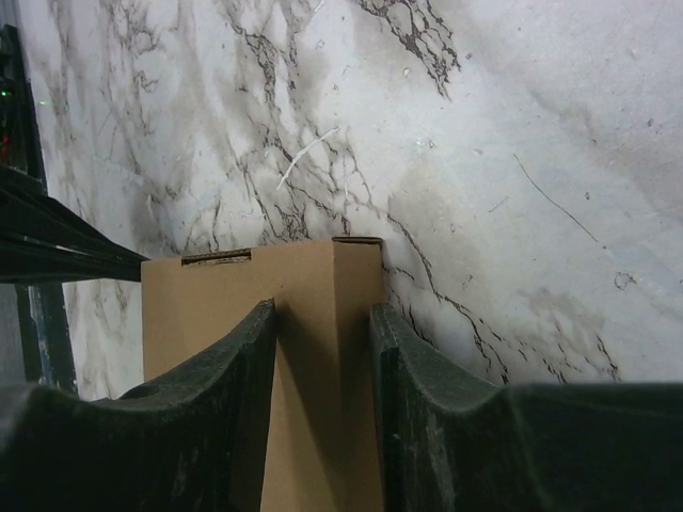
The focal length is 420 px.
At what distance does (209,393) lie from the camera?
7.2 cm

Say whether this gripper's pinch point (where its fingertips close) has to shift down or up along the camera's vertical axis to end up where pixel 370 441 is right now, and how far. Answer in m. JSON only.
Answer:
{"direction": "down", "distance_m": 0.044}

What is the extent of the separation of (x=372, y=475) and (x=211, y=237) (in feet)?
0.48

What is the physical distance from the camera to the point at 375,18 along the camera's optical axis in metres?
0.16

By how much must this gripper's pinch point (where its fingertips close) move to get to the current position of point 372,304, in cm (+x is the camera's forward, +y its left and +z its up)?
(-0.8, -1.7, 0.3)

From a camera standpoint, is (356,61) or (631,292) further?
(356,61)

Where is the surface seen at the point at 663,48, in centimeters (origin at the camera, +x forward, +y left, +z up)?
(10.6, -8.2, 5.3)

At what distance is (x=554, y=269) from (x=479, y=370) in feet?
0.13

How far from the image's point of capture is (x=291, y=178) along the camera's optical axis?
0.19 meters

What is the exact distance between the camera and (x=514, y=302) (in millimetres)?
129

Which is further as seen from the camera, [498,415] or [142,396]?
[142,396]

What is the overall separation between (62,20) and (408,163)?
15.84 inches

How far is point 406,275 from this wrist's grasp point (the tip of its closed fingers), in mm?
32

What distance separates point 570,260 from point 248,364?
0.09m

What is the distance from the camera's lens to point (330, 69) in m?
0.18

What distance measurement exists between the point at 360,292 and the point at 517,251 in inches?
2.06

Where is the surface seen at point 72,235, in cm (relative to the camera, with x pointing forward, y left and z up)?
(20.7, 13.5, 1.1)

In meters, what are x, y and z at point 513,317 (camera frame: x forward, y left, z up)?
(0.129, -0.053, -0.018)

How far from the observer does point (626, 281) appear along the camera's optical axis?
111mm

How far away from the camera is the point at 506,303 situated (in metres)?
0.13

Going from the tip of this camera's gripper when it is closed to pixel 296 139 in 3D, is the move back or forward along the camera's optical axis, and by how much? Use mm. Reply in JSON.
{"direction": "forward", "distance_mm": 39}

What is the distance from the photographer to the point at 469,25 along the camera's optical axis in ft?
0.45

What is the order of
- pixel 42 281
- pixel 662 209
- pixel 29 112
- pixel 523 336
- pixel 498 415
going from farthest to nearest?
1. pixel 29 112
2. pixel 42 281
3. pixel 523 336
4. pixel 662 209
5. pixel 498 415

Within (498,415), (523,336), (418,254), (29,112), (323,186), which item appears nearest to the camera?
(498,415)

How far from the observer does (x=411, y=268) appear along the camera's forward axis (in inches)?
5.98

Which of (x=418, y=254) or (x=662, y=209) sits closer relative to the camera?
(x=662, y=209)

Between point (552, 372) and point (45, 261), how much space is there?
220 mm
